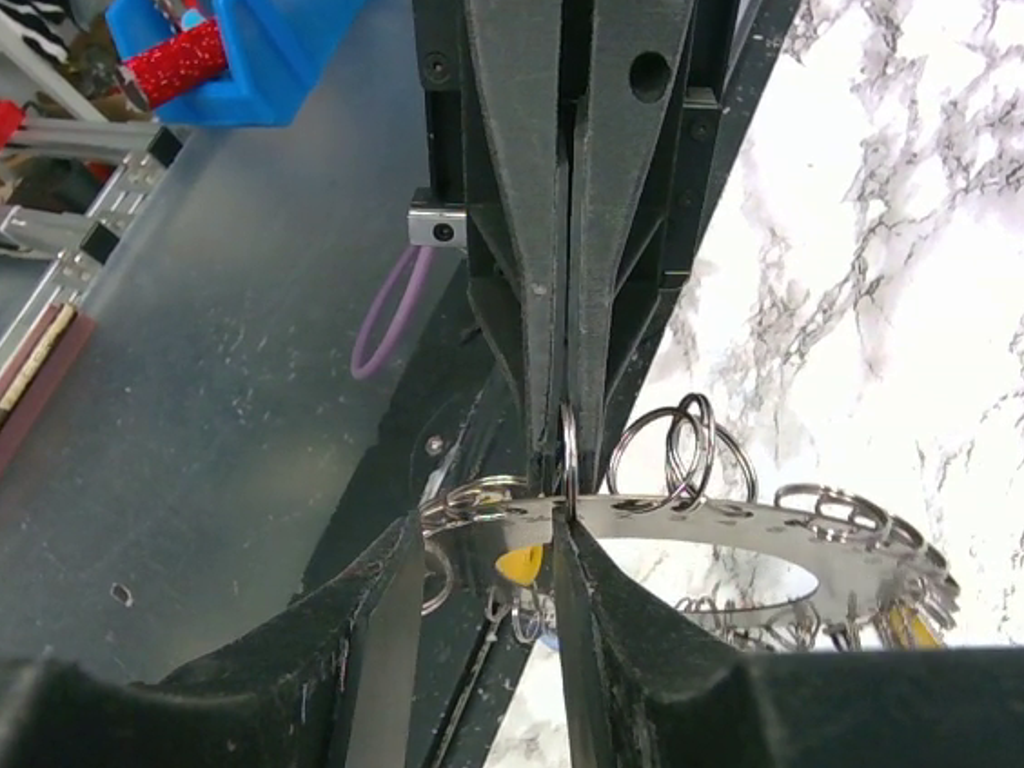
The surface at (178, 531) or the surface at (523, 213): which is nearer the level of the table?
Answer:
The surface at (178, 531) is lower.
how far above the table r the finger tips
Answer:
The drop is 22.3 centimetres.
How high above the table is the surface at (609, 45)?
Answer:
It's 26.5 centimetres up.
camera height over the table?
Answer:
The camera is at 35.4 centimetres.
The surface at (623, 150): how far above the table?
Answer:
It's 25.4 centimetres up.
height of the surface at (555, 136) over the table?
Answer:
It's 25.9 centimetres up.
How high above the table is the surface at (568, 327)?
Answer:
Its height is 24.2 centimetres.
